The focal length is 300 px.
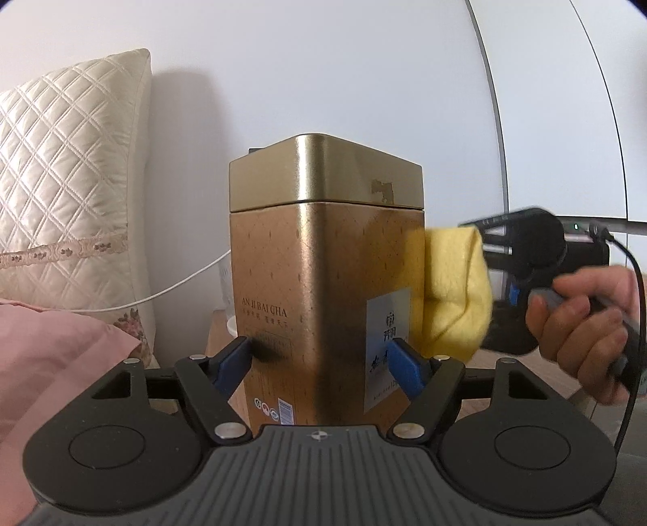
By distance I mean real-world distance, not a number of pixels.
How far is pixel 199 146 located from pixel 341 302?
0.459 m

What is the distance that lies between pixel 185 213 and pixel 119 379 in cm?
44.0

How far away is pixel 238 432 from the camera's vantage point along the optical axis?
0.199 ft

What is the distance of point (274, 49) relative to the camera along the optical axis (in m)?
0.462

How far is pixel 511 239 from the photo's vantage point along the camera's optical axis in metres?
0.180

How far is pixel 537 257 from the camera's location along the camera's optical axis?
17.2 centimetres

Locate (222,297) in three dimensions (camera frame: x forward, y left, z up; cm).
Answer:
(50.0, 16.4, -4.4)

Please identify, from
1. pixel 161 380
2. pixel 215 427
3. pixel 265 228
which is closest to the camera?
pixel 215 427

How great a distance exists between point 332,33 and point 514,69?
47.3 cm

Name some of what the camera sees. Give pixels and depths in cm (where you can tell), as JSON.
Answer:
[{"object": "gold tea tin", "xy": [324, 283], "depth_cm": 11.0}, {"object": "folded yellow cloth", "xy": [453, 291]}]

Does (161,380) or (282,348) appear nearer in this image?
(161,380)

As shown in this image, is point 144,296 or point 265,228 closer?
point 265,228

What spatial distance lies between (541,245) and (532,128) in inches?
23.37

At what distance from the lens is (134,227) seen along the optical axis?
0.356 metres

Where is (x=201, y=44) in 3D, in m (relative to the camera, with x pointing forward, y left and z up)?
(0.423, 0.221, 0.429)

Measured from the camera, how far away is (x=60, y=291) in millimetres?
299

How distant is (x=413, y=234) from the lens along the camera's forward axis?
0.473ft

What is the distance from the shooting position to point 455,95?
551 mm
